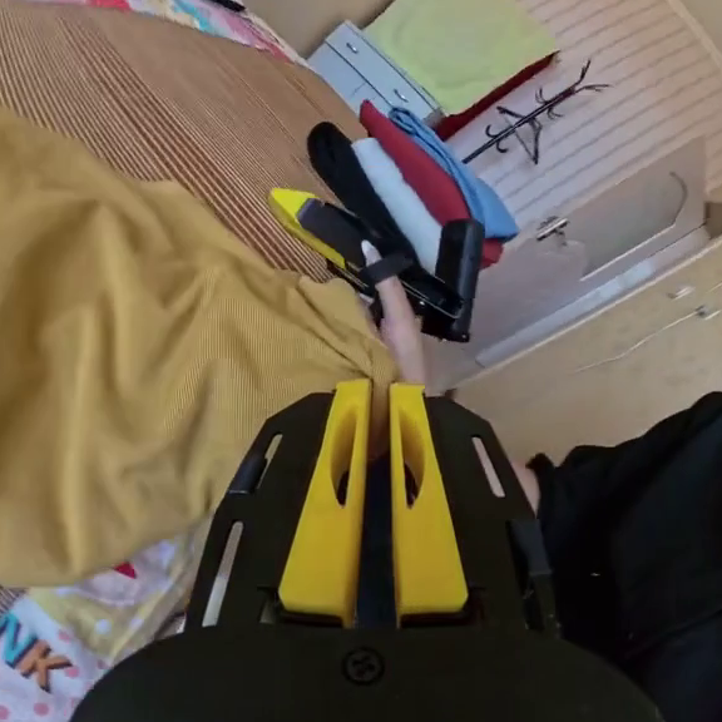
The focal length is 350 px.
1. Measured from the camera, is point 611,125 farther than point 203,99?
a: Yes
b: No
a
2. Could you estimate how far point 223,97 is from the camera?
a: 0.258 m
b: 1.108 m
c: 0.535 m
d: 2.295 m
c
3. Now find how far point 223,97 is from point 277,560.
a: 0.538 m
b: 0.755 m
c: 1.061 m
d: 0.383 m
b
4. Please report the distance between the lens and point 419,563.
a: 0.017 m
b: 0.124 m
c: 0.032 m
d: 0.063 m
d
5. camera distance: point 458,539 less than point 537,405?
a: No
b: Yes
b
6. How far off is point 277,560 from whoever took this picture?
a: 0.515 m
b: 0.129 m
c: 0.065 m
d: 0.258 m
c
